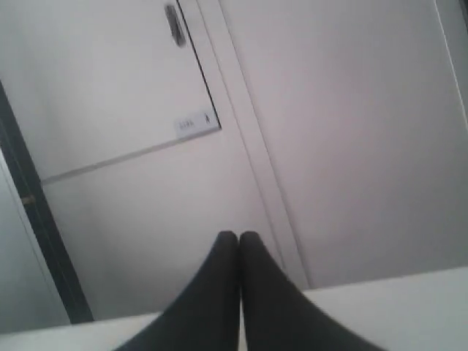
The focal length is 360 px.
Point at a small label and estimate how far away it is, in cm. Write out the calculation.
Pixel: (202, 122)
Endpoints: (175, 131), (215, 118)
Span in pixels = √((215 − 175)² + (131 − 118)²) = 42 px
True span ≈ 12.3 cm
Depth = focal length × true span ÷ span in pixels = 360 × 12.3 ÷ 42 = 105.4 cm
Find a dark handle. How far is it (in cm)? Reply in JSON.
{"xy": [171, 14], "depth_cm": 96.5}
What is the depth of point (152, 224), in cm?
111.5
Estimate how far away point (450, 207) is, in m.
1.01
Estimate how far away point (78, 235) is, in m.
1.16
